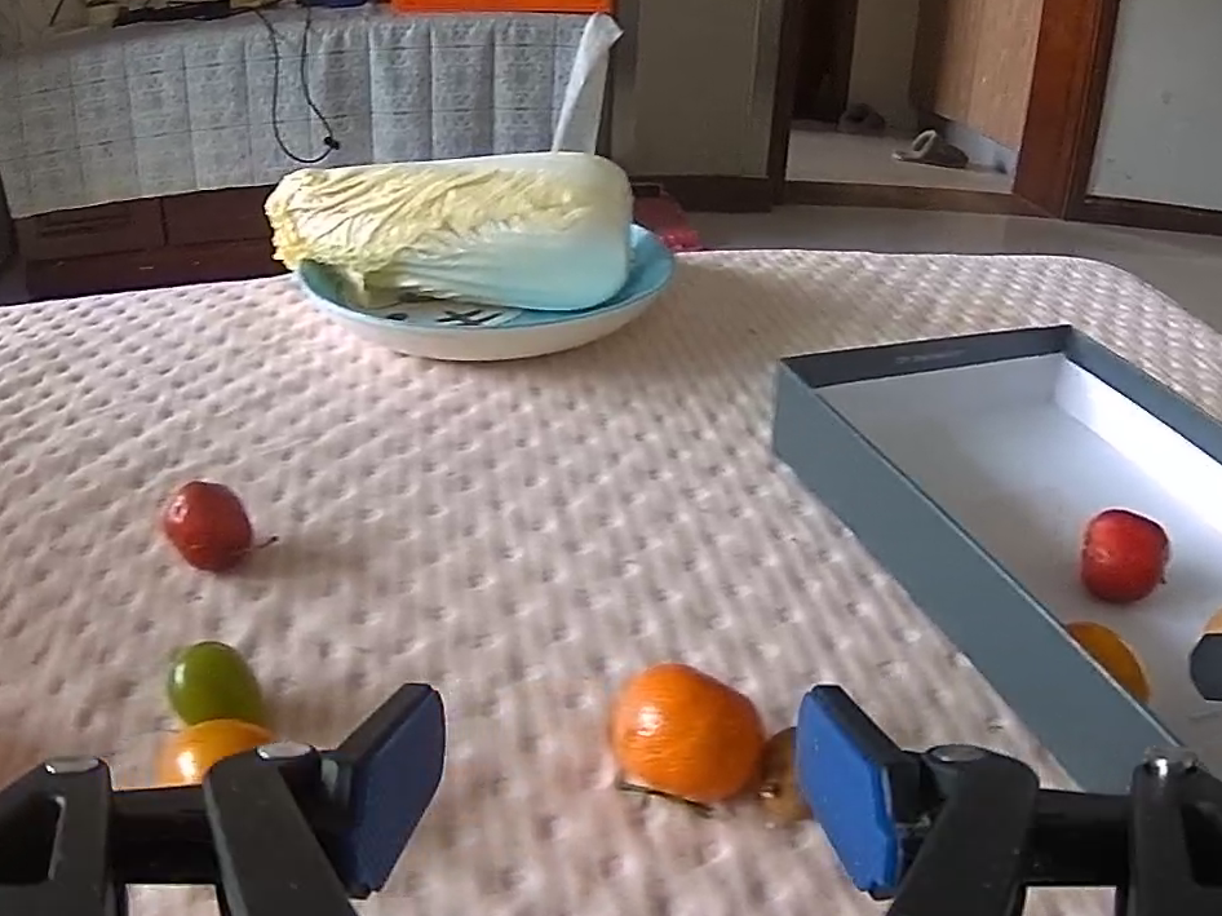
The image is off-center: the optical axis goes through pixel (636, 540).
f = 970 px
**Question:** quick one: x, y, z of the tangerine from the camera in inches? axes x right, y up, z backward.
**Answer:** (0.6, -2.4, -9.3)

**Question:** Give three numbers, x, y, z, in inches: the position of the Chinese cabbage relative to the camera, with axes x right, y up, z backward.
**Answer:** (-3.4, 5.0, -18.6)

